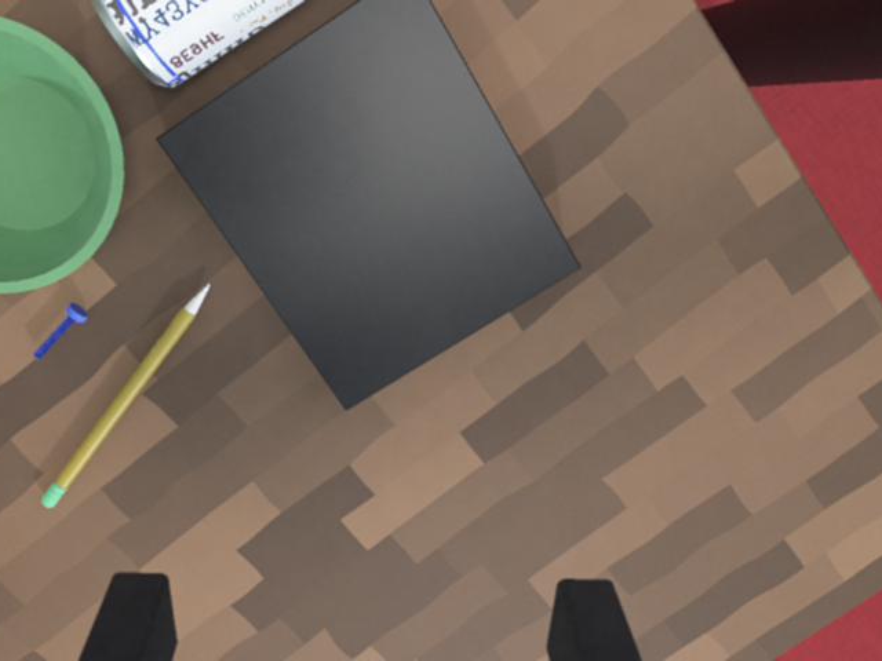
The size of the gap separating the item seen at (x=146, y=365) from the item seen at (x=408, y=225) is 22 millimetres.
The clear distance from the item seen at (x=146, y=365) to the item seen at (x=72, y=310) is 31 millimetres.
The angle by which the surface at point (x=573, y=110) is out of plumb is 90°.
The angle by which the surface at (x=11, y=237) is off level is 57°.
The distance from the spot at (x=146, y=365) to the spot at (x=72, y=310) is 41 millimetres.
